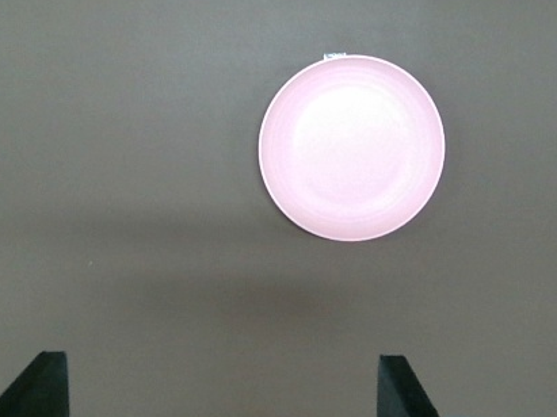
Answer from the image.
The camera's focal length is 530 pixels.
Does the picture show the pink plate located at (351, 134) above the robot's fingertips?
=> Yep.
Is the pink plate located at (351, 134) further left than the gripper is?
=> Nope.
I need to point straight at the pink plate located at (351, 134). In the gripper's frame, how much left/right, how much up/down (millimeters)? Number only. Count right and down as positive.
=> 112, -61
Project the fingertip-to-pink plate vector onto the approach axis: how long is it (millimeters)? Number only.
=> 416
